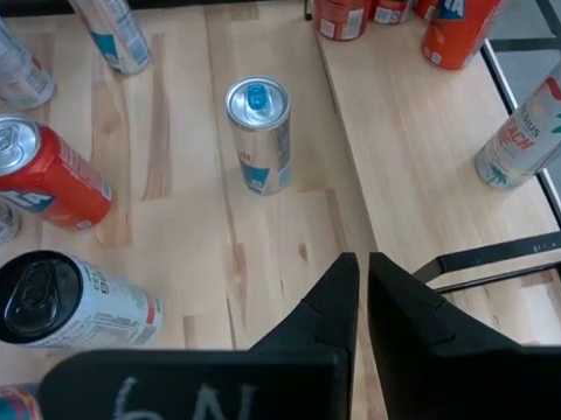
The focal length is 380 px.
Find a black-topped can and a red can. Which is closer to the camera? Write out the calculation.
Black-topped can: pixel (57, 303), depth: about 22.0 cm
Red can: pixel (26, 165), depth: about 28.3 cm
Comparison: 22.0 < 28.3
Closer to the camera: black-topped can
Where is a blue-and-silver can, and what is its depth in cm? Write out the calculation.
Pixel: (257, 99)
Edges: (234, 135), (289, 135)
Span in pixels = 289 - 234 = 55 px
Real span: about 4.7 cm
Depth = focal length * real span / span in pixels = 380 * 4.7 / 55 = 32.5 cm
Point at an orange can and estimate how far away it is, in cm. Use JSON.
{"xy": [463, 21], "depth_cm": 38.5}
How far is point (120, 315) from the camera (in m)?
0.270
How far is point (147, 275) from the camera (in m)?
0.378
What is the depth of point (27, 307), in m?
0.217
